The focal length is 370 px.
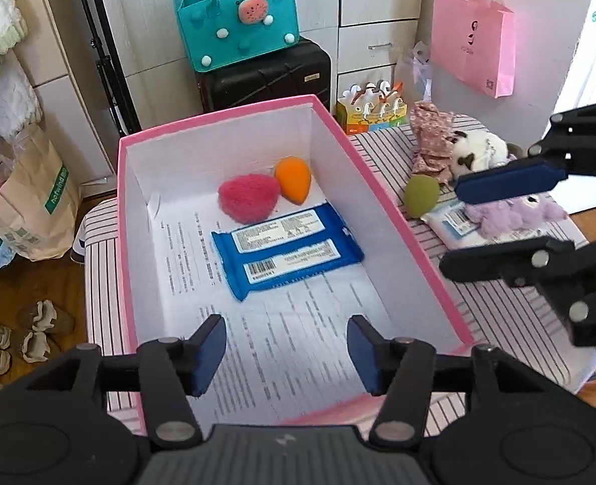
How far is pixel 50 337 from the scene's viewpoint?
96.7 centimetres

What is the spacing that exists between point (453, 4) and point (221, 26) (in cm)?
68.7

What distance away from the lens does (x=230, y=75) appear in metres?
0.863

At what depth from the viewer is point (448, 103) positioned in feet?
3.925

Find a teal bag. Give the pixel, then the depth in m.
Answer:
(235,27), 0.791 m

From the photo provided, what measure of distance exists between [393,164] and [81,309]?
3.389 feet

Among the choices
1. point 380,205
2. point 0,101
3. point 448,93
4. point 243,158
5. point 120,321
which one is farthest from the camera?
point 448,93

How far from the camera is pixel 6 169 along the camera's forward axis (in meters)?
0.801

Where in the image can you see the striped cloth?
[506,322]

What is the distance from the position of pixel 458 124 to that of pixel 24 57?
116.5 cm

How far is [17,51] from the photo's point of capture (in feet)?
2.529

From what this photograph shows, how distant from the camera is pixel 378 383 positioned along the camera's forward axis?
108 millimetres

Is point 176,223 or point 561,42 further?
point 561,42

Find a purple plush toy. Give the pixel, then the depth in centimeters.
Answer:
(514,215), 35.5 centimeters

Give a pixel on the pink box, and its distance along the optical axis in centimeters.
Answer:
(386, 197), 28.0 centimeters

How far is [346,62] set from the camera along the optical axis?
1209mm

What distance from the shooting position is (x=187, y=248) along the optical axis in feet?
1.250

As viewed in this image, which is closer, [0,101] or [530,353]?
[530,353]

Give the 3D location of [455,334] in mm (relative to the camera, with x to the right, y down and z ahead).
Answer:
(103, 60, 224)

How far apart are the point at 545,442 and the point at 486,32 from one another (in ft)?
3.588

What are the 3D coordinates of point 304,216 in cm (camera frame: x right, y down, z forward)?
(0.7, -2.8, 39.1)
